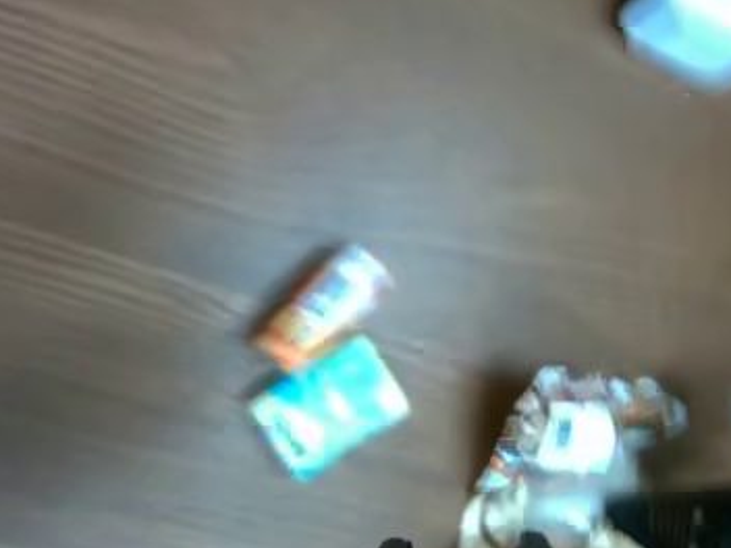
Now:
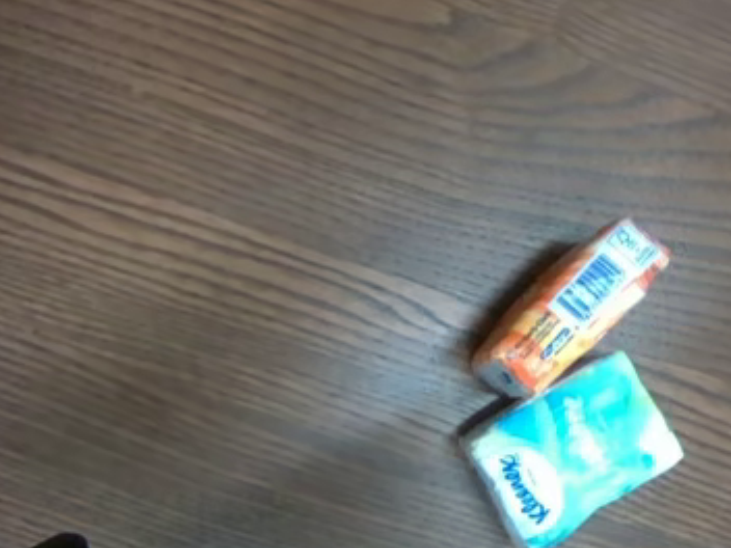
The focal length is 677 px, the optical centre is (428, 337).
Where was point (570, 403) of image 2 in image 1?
[323, 374]
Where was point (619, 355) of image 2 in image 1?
[362, 337]
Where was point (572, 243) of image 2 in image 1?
[332, 248]
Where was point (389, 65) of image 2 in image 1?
[180, 103]
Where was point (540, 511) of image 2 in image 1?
[302, 450]
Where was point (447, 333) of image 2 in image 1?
[233, 318]
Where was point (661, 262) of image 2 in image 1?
[382, 274]
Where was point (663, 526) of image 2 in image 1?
[400, 453]
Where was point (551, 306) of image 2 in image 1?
[300, 309]
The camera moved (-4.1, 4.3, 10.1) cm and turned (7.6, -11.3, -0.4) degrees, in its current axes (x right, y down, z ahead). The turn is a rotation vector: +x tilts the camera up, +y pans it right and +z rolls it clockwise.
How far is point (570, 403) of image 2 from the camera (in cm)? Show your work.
Same point in image 1: (323, 374)
Lens distortion: small
Corrected for the turn = (323, 374) rotated by (-7.6, 11.3, 0.4) degrees = (456, 464)
Parallax in x = 456 − 570 = -114 px
Pixels from centre = 456 − 428 = 28 px
Depth = (focal length × move right − pixels from centre × move ahead) ÷ parallax = (677 × (-4.1) − 28 × 10.1) ÷ (-114) = (-2775.7 − 282.8) ÷ (-114) = -3058.5 ÷ (-114) = 26.8 cm
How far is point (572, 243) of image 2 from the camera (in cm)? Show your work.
Same point in image 1: (332, 248)
Lens distortion: small
Corrected for the turn = (332, 248) rotated by (-7.6, 11.3, 0.4) degrees = (467, 339)
Parallax in x = 467 − 572 = -105 px
Pixels from centre = 467 − 428 = 39 px
Depth = (focal length × move right − pixels from centre × move ahead) ÷ parallax = (677 × (-4.1) − 39 × 10.1) ÷ (-105) = (-2775.7 − 393.9) ÷ (-105) = -3169.6 ÷ (-105) = 30.2 cm
